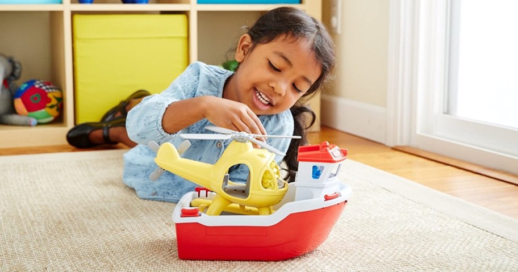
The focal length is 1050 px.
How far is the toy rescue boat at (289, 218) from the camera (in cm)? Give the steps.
Edges: (178, 256), (349, 188)
True span ~ 33.3 cm
Span in pixels = sqrt((349 - 178)**2 + (256 - 188)**2) = 184 px
Distance from the camera = focal length * true span / span in pixels = 1050 * 33.3 / 184 = 190.0 cm
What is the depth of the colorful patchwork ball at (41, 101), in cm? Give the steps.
Edges: (13, 101), (62, 101)
True span ~ 14.5 cm
Span in pixels = 62 - 13 = 49 px
Distance from the camera = focal length * true span / span in pixels = 1050 * 14.5 / 49 = 310.7 cm
